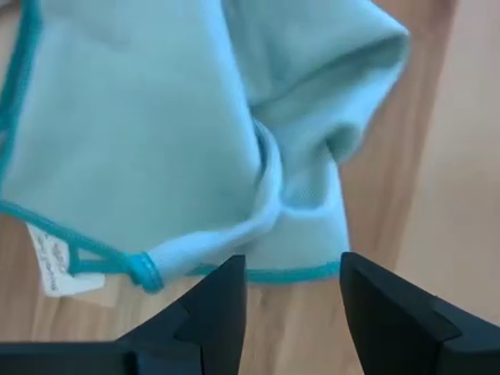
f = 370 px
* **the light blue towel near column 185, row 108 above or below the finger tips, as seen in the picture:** above
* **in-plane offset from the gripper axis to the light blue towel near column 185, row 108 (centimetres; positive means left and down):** (+4.3, -4.1)
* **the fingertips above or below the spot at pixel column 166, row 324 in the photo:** above
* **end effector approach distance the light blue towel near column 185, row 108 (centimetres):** 7.0
